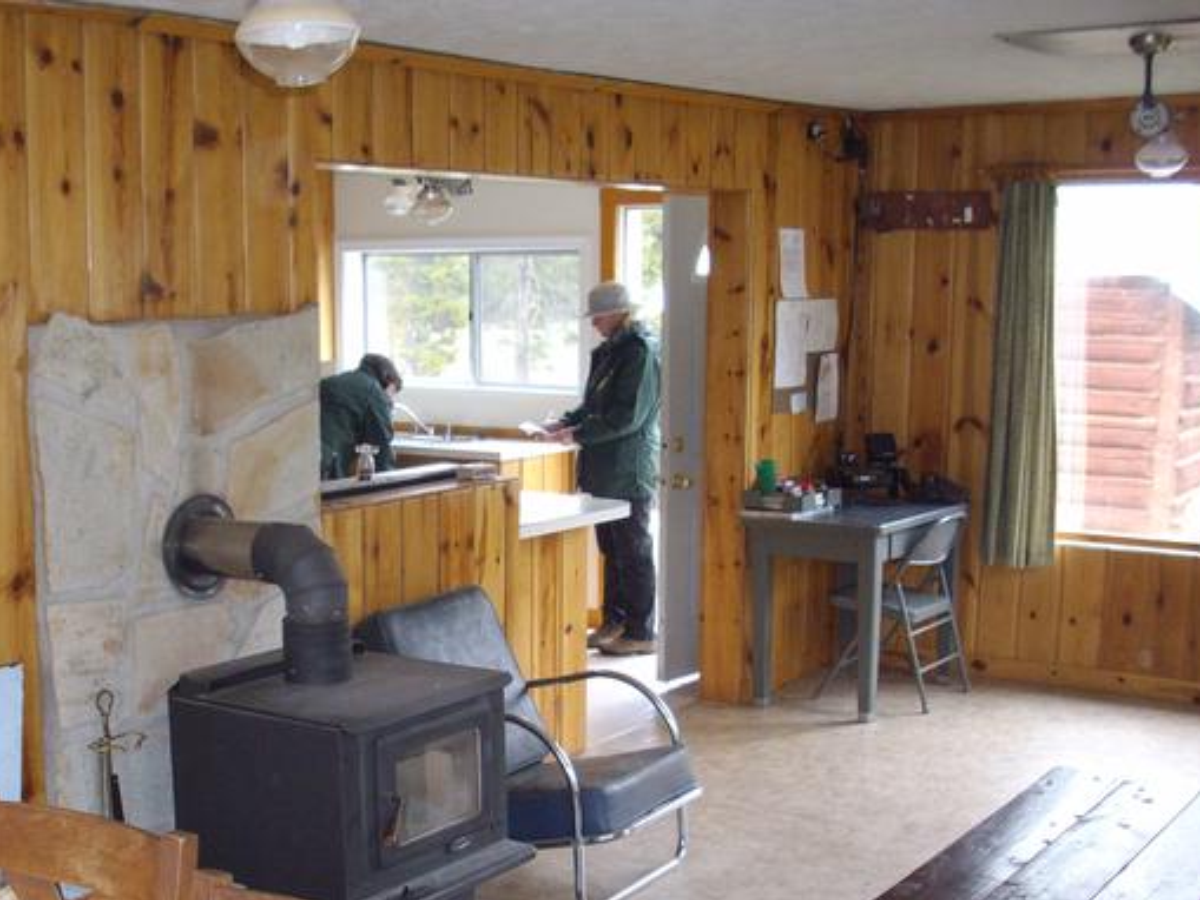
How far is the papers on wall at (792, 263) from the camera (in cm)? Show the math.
Opposite edges: (790, 227), (793, 299)
Physical span ≈ 26.2 cm
Apparent span = √((793 − 790)² + (299 − 227)²) = 72 px
Focal length ≈ 1770 px
Distance = focal length × physical span ÷ apparent span = 1770 × 26.2 ÷ 72 = 644.1 cm
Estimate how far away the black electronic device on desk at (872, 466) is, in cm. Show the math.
Opposite edges: (826, 480), (908, 480)
Physical span ≈ 30.4 cm
Apparent span = 908 − 826 = 82 px
Distance = focal length × physical span ÷ apparent span = 1770 × 30.4 ÷ 82 = 656.2 cm
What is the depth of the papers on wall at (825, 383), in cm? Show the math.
Opposite edges: (828, 352), (826, 422)
Physical span ≈ 26.9 cm
Apparent span = √((828 − 826)² + (422 − 352)²) = 70 px
Distance = focal length × physical span ÷ apparent span = 1770 × 26.9 ÷ 70 = 680.2 cm
